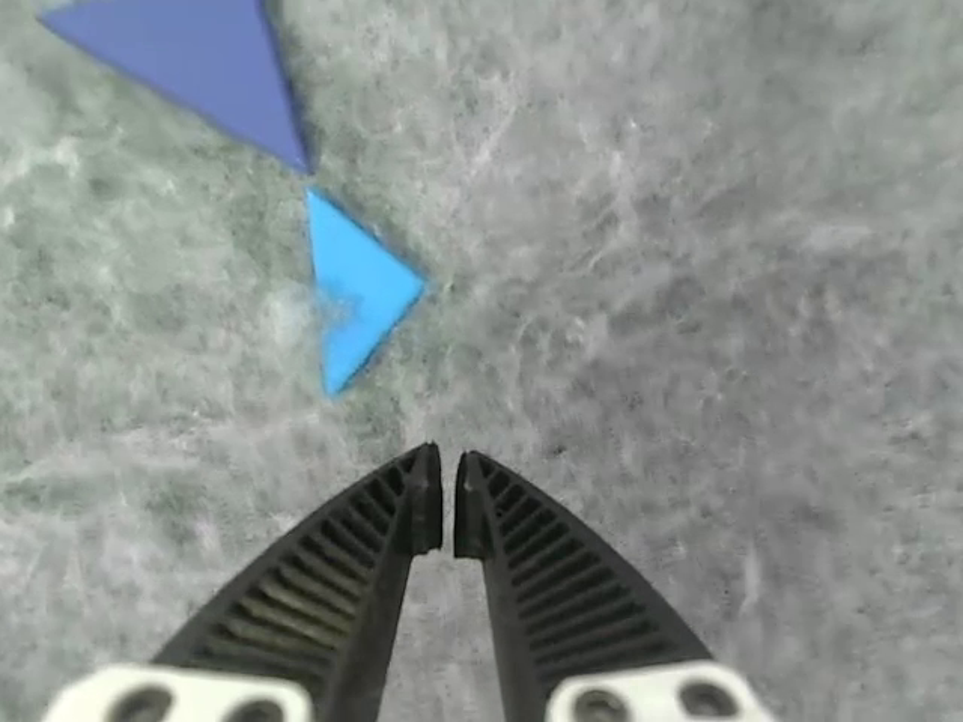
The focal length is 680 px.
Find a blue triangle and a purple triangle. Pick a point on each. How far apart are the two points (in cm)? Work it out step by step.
Blue triangle: at (354, 300), depth ≈ 15.5 cm
Purple triangle: at (196, 59), depth ≈ 15.1 cm
Difference in the image plane ≈ 6.3 cm
Depth difference = 15.5 - 15.1 = 0.4 cm
Straight-line distance = √(difference in the image plane² + depth difference²) = √(6.3² + 0.4²) = 6.3 cm
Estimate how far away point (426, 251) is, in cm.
16.0
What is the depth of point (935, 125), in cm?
16.2
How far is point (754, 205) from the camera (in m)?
0.161
